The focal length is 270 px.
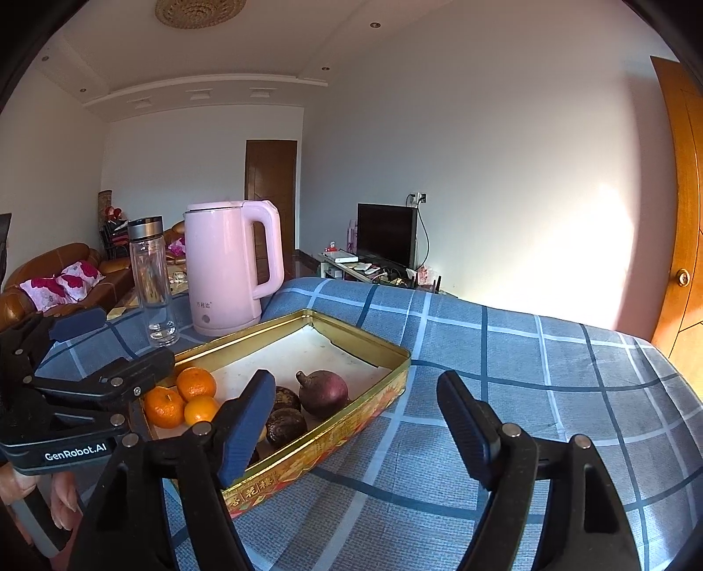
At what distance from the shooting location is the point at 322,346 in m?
0.405

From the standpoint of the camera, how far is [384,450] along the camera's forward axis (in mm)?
232

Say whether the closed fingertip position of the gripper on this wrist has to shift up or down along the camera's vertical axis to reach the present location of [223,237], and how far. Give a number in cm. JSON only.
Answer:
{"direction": "up", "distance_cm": 14.1}

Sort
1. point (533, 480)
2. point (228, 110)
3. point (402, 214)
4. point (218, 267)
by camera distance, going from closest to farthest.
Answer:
point (533, 480) < point (218, 267) < point (402, 214) < point (228, 110)

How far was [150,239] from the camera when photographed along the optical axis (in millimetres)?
323

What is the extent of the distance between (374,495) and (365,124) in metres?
2.892

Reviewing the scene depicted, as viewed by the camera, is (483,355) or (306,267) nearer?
(483,355)

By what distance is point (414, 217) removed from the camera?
5.687 ft

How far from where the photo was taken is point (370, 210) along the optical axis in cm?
216.5

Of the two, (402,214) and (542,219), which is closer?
(542,219)

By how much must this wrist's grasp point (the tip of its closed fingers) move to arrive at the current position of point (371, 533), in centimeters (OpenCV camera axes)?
(1.1, 13.9, 2.0)

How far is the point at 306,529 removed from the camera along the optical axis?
0.150 m

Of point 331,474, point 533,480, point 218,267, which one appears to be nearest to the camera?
point 533,480

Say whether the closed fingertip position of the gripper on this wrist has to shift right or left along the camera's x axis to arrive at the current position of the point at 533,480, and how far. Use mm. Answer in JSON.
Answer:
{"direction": "right", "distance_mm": 50}

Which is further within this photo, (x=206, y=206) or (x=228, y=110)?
(x=228, y=110)

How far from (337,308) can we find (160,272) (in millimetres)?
316

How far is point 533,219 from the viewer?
112.3 cm

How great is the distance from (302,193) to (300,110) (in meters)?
1.567

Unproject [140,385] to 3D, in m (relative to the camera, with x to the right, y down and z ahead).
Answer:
(-0.109, 0.043, 0.101)

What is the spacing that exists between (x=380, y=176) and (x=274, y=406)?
7.781ft

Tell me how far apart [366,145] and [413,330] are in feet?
8.223

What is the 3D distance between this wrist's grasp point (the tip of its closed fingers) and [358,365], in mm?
241

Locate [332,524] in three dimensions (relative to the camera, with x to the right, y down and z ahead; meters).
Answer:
(-0.017, 0.171, 0.155)

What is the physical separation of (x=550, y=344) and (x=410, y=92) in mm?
2198

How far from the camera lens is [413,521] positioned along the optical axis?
0.518 ft

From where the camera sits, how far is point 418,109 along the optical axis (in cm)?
164.1

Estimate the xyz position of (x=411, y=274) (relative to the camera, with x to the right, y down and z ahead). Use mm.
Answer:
(382, -183, 1776)
